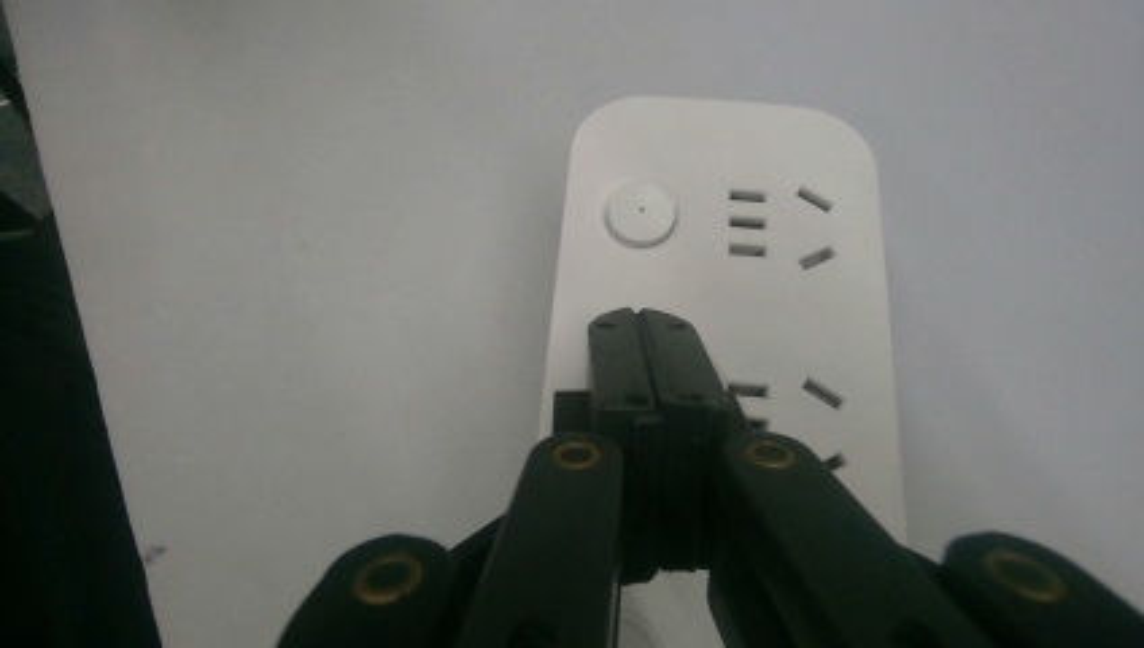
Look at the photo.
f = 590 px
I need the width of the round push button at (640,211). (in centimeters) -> ~1.4 centimeters.
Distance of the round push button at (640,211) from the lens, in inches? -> ~4.8 inches.
